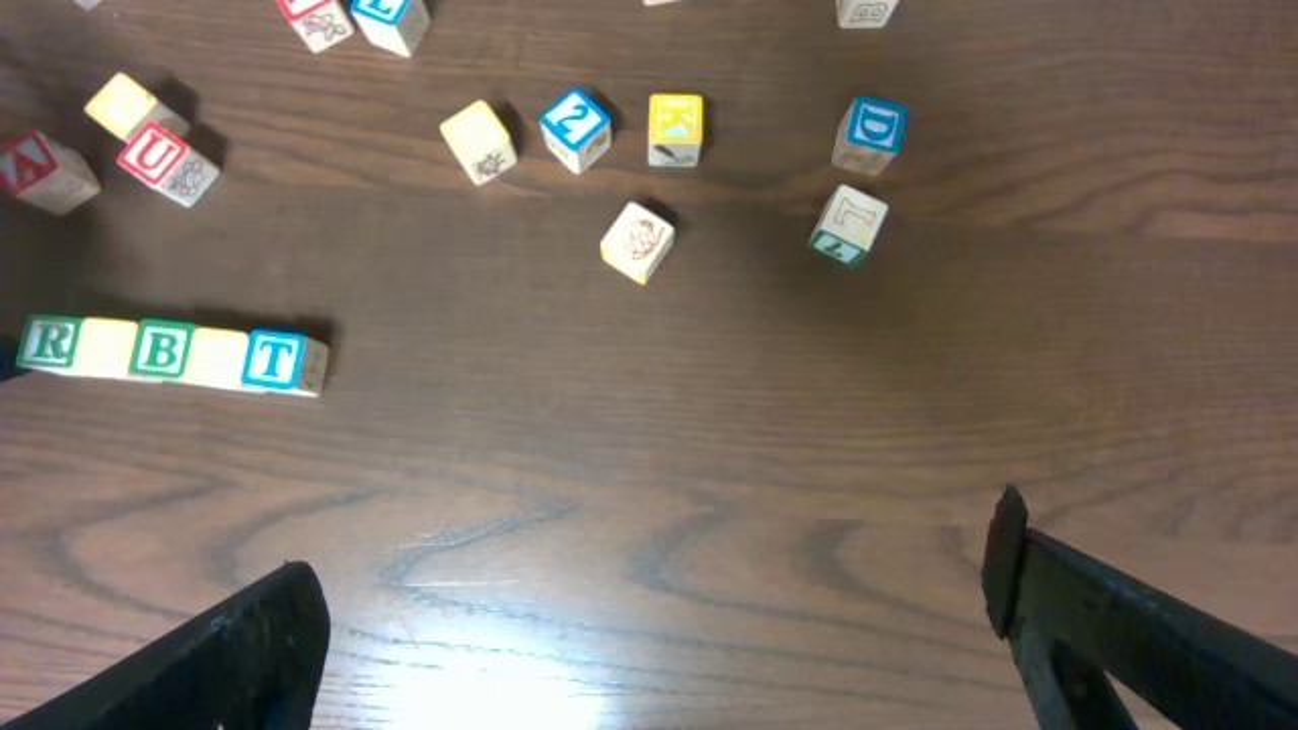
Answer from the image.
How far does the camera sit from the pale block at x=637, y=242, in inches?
Roughly 14.2 inches.
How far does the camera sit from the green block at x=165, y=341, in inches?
Roughly 13.7 inches.
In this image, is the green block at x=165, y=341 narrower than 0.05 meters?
Yes.
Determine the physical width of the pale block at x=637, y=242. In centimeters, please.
Roughly 3.3 centimeters.
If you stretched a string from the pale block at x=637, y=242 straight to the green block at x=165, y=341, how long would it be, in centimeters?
Roughly 25.8 centimeters.
